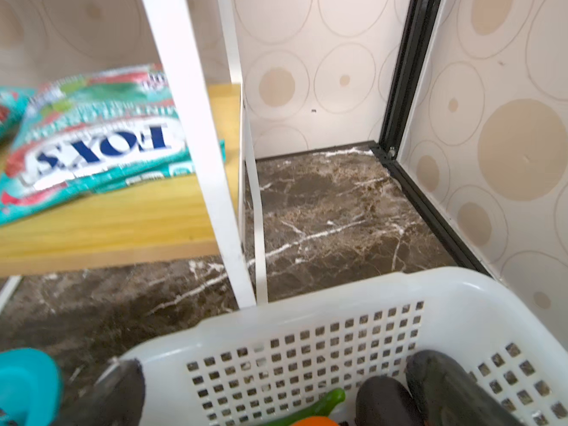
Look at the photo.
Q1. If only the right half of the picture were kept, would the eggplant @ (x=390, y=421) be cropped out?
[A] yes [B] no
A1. B

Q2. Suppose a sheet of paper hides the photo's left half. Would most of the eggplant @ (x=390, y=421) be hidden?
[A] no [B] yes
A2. A

